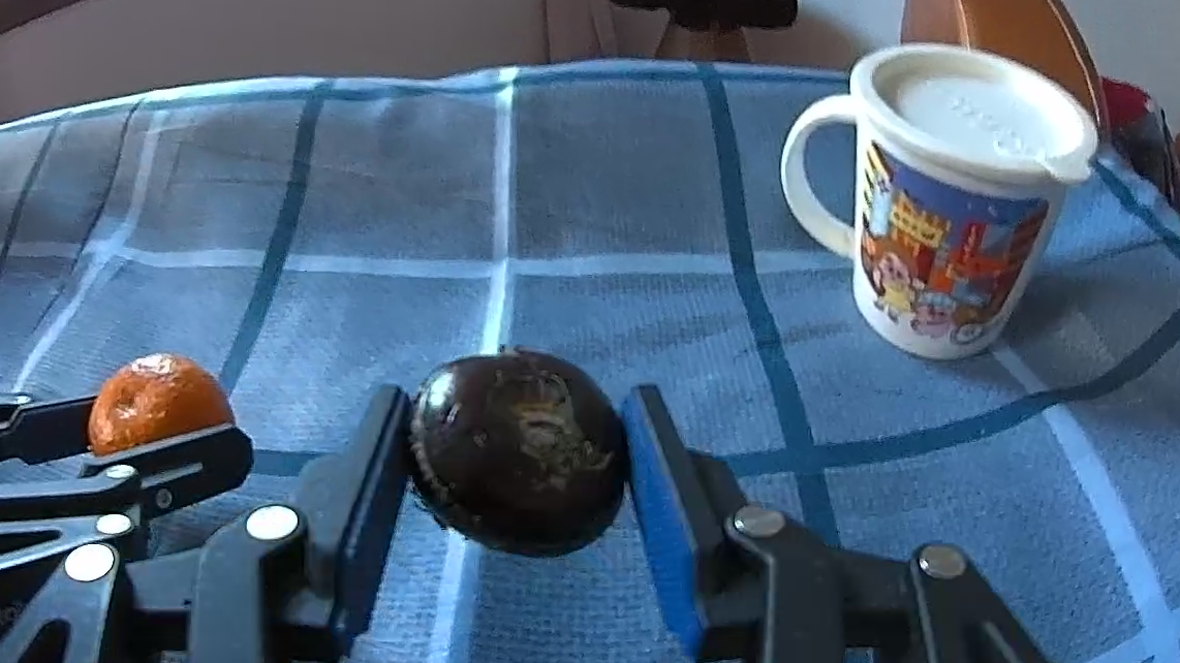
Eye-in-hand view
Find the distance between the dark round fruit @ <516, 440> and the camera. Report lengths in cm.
10 centimetres
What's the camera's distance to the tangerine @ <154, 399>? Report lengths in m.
0.15 metres
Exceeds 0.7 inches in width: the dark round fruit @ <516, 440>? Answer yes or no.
yes
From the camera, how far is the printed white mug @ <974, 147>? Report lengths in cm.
16 centimetres
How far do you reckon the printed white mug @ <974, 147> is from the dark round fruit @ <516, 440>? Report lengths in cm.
17 centimetres
